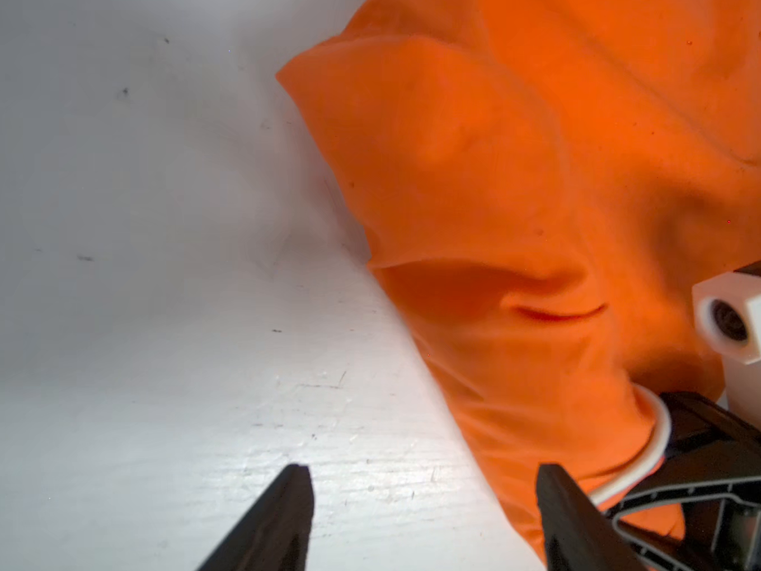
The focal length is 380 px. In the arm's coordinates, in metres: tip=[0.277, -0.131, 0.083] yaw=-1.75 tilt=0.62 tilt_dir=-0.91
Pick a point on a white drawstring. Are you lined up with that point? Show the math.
White drawstring: pixel (654, 438)
Spot straight below the gripper: (356, 391)
Gap right in the picture ≈ 0.109 m
Gap up in the picture ≈ -0.016 m
Picture right, in the arm's axes = (cos(yaw), sin(yaw)) = (cos(-1.75), sin(-1.75)) = (-0.178, -0.984)
Picture up, in the arm's axes = (-sin(yaw), cos(yaw)) = (0.984, -0.178)
Move = gap right · picture right + gap up · picture up = 0.109 · (-0.178, -0.984) + (-0.016) · (0.984, -0.178) = (-0.035, -0.104) m
Target = tip + move = (0.277, -0.131) + (-0.035, -0.104) = (0.242, -0.235) m
Length of the move = √((-0.035)² + (-0.104)²) = 0.110 m
Lined up (within 0.02 m)? 0.110 ≥ 0.02, so no
